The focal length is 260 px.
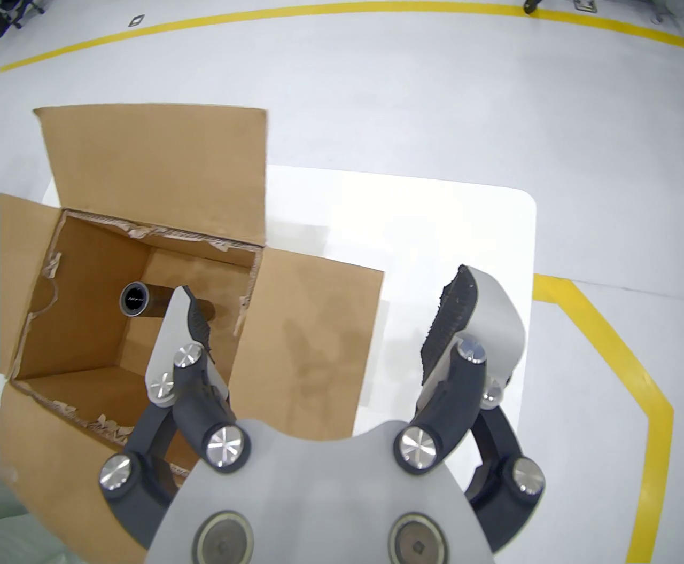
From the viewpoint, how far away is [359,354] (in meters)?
0.214

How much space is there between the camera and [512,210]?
1.218 ft

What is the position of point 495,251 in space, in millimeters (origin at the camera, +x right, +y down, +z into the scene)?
(243, -28, 365)

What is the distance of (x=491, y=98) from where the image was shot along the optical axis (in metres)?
1.064

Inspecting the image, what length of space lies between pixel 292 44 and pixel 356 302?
1.720 metres

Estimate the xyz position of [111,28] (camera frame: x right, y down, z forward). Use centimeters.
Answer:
(-165.6, -184.0, 170.4)

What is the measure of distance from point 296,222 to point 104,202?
251mm

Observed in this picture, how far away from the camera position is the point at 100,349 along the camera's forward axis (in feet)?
1.296

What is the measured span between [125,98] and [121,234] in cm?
180.5

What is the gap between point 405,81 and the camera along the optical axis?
3.804ft

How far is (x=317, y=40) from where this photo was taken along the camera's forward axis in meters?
1.321

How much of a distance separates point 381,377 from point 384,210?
10.09 inches

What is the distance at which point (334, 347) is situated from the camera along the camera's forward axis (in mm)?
220

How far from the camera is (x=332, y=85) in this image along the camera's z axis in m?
1.230

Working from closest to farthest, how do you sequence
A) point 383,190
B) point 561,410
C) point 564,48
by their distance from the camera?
1. point 383,190
2. point 561,410
3. point 564,48

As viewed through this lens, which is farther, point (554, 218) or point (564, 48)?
point (564, 48)

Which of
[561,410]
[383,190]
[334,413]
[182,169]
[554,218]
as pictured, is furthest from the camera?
[554,218]

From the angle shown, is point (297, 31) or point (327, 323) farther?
point (297, 31)

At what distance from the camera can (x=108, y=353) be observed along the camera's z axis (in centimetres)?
41.0

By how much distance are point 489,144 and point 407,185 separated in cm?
89.2

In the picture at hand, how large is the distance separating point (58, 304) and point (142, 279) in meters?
0.130

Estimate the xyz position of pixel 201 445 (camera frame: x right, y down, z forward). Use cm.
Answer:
(-3.1, 4.2, 5.8)
